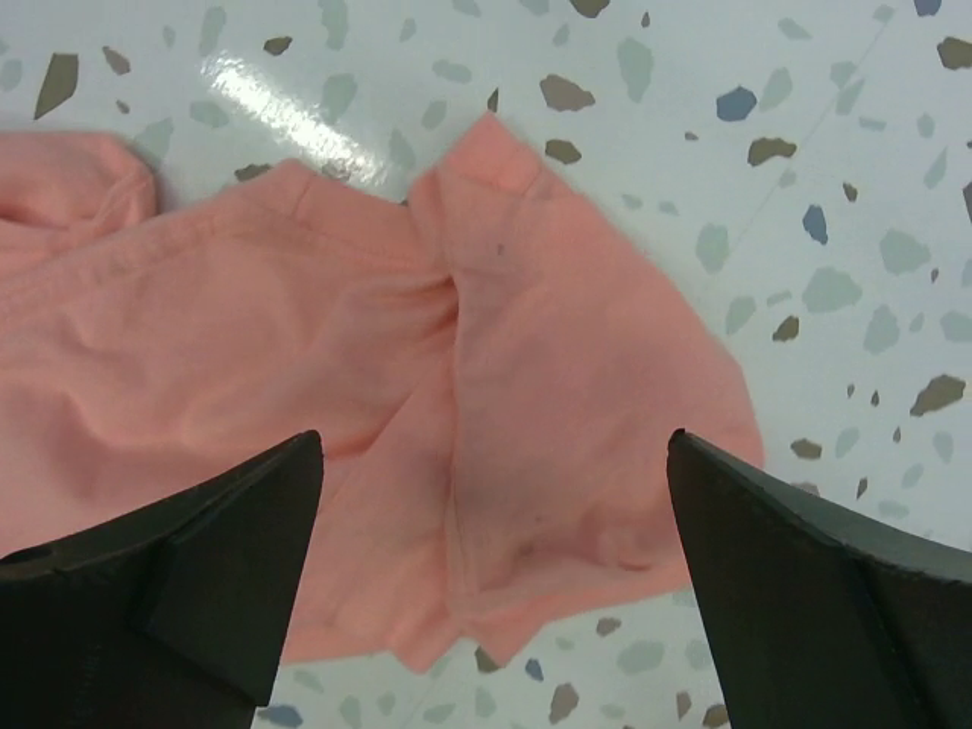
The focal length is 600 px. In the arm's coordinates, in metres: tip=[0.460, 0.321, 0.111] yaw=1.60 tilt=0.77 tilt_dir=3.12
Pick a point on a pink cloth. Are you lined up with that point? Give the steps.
Pink cloth: pixel (494, 368)
Going straight down, the gripper lands at: (485, 407)
Offset right in the picture ≈ 0.003 m
Offset up in the picture ≈ 0.014 m
Picture right, in the arm's axes = (cos(yaw), sin(yaw)) = (cos(1.60), sin(1.60)) = (-0.029, 1.000)
Picture up, in the arm's axes = (-sin(yaw), cos(yaw)) = (-1.000, -0.029)
Move = offset right · picture right + offset up · picture up = 0.003 · (-0.029, 1.000) + 0.014 · (-1.000, -0.029) = (-0.014, 0.003) m
Goal = tip + move = (0.460, 0.321) + (-0.014, 0.003) = (0.446, 0.324) m
Length of the move = √((-0.014)² + 0.003²) = 0.014 m
Lined up (within 0.02 m)? 0.014 < 0.02, so yes
